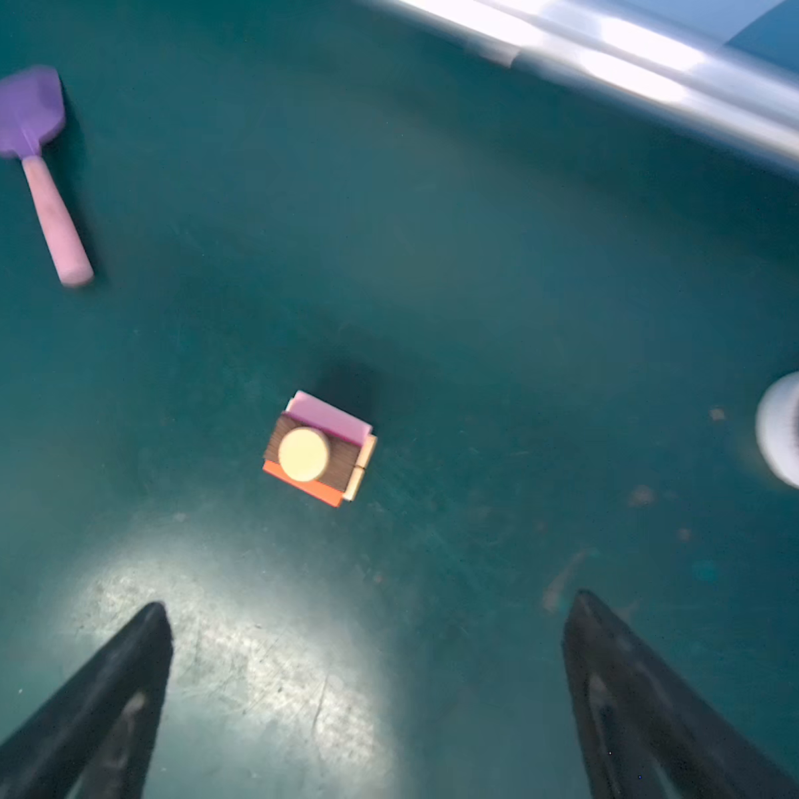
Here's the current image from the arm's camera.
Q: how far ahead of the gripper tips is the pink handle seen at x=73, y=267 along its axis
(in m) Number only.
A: 0.31
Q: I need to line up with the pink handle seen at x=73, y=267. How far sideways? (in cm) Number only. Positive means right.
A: -23
